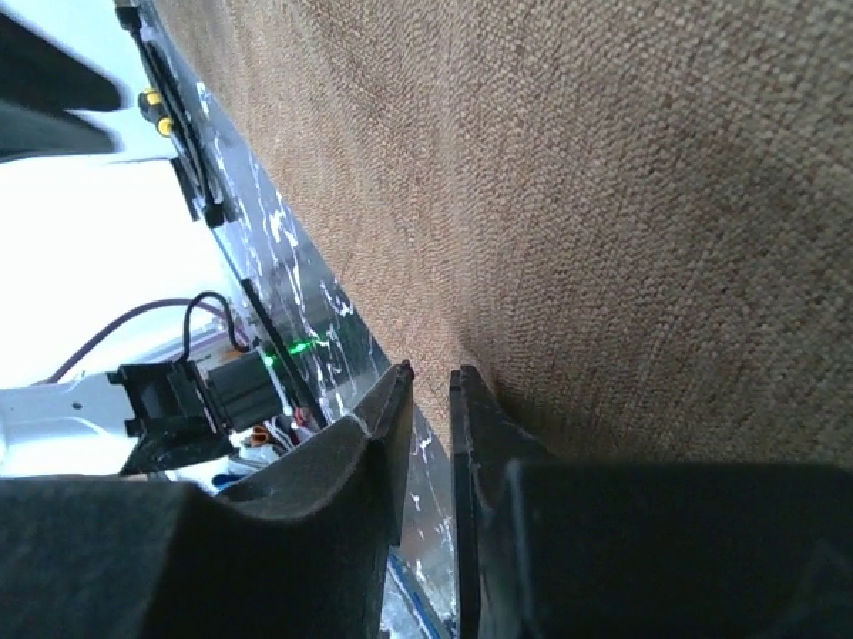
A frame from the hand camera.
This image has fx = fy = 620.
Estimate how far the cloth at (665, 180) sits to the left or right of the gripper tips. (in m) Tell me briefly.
Roughly 0.033 metres right.
